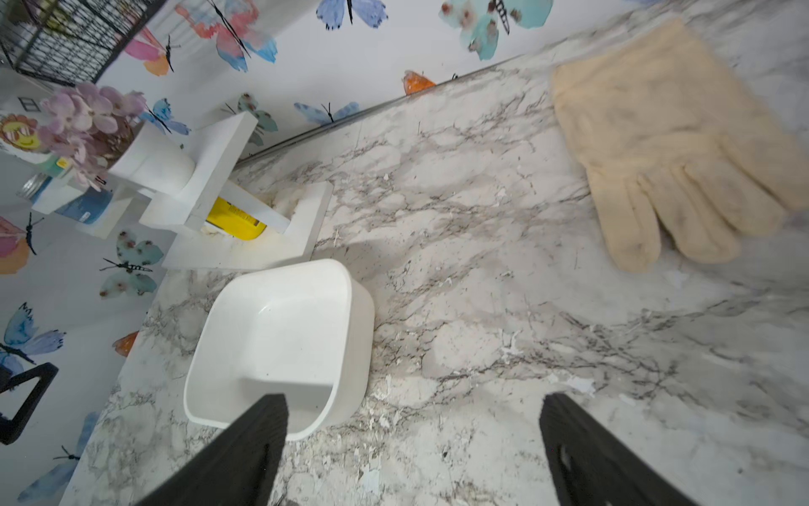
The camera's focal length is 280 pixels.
Viewed in portrait after an anticlockwise quarter-turn, does the cream glove lie toward the top or bottom?
Answer: top
Pushing it toward the image centre, which direction does the yellow container seen at x=226, y=216 go: left or right?
Answer: right
